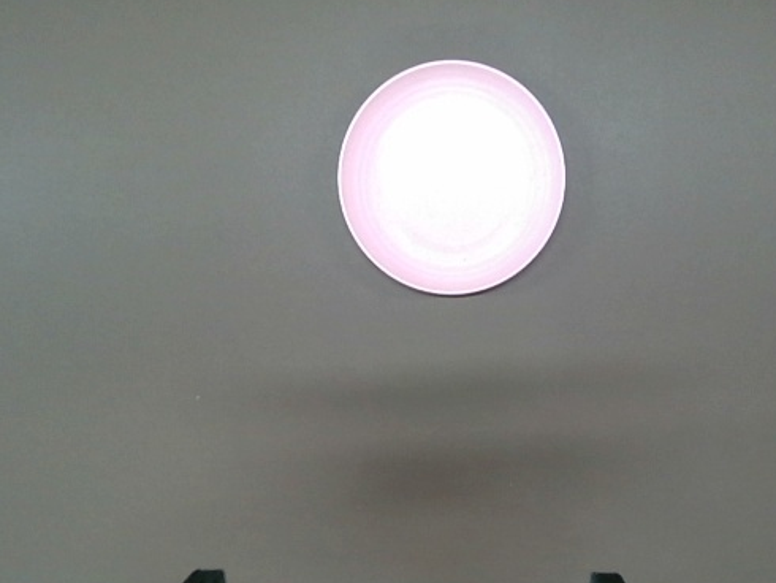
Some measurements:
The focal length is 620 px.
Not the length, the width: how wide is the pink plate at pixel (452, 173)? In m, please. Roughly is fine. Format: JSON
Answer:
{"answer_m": 0.20}
